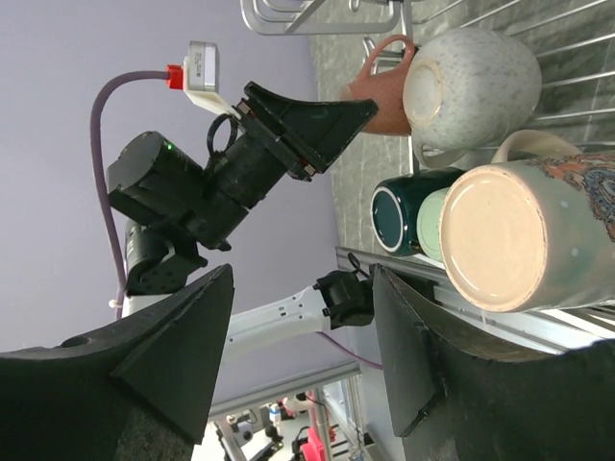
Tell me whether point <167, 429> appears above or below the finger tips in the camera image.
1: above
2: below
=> 2: below
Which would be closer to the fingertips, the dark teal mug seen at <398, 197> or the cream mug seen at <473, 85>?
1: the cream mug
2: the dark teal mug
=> 1: the cream mug
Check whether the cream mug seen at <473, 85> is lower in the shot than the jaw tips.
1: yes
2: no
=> 2: no
